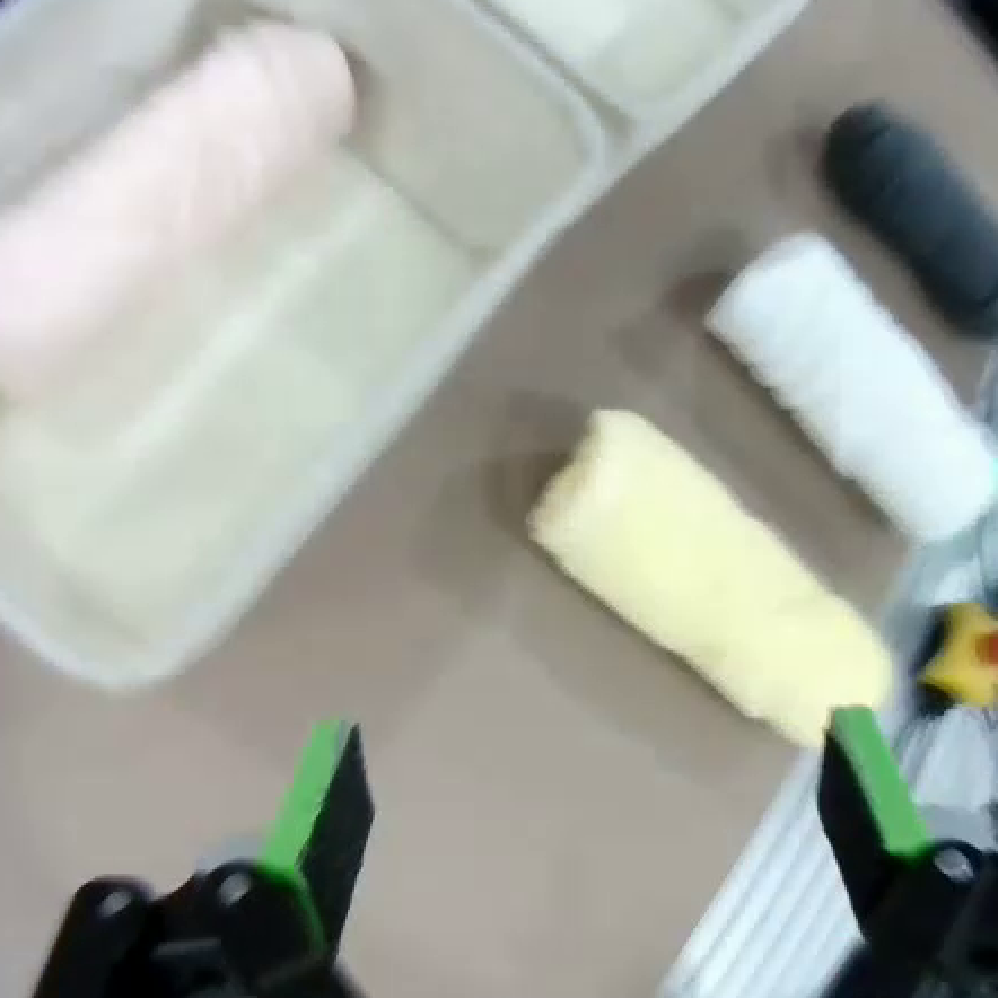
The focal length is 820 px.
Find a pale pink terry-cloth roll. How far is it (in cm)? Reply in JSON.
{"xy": [32, 281], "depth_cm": 26.0}
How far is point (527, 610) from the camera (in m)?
0.415
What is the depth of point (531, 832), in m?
0.399
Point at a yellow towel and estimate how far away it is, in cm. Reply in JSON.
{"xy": [635, 518], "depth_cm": 37.1}
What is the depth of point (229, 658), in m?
0.347
